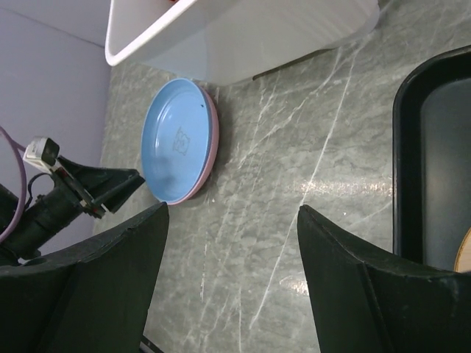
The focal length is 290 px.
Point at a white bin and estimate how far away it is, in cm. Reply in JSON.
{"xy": [219, 42], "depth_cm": 27.5}
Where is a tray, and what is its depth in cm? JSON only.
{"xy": [432, 102], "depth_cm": 23.5}
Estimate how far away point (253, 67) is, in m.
0.34
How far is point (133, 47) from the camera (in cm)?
27.3
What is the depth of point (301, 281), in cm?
30.4
